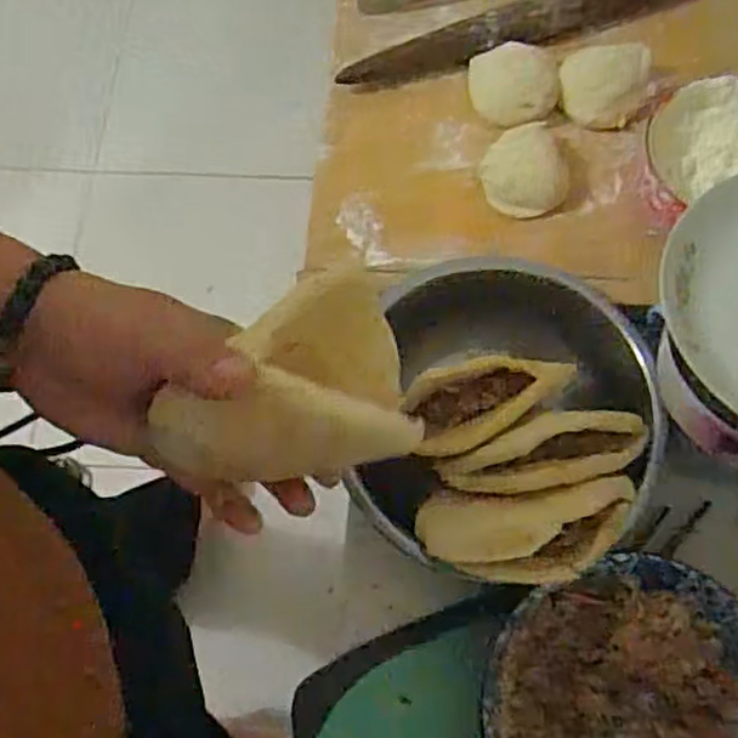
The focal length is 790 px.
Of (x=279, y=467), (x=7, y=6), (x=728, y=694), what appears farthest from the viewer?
(x=7, y=6)

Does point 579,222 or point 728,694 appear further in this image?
point 579,222

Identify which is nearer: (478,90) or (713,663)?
(713,663)

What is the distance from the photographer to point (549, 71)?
22.67 inches

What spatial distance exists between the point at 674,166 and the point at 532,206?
102 mm

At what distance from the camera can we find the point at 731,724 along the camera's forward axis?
1.395ft

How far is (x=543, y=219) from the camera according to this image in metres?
0.559

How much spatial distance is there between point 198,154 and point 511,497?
37.5cm

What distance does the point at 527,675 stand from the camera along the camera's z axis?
1.476ft

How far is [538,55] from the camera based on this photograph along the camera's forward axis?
58.5 cm

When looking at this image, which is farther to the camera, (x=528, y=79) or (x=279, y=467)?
(x=528, y=79)

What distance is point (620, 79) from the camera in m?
0.571

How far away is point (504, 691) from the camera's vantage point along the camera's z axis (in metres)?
0.449

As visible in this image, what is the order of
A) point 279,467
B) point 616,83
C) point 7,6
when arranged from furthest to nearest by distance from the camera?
point 616,83 > point 7,6 > point 279,467

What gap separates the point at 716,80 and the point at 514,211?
0.163 metres

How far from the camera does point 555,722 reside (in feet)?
1.448

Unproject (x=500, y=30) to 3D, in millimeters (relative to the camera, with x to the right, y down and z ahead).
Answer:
(100, -257, 593)

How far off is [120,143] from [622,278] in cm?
38.6

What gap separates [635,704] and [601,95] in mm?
411

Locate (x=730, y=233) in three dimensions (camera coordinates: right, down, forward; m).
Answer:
(0.234, -0.088, 0.501)

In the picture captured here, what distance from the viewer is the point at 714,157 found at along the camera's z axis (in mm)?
538

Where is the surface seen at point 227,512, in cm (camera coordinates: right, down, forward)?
(-6.5, 6.6, 36.6)

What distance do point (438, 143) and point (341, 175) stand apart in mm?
76
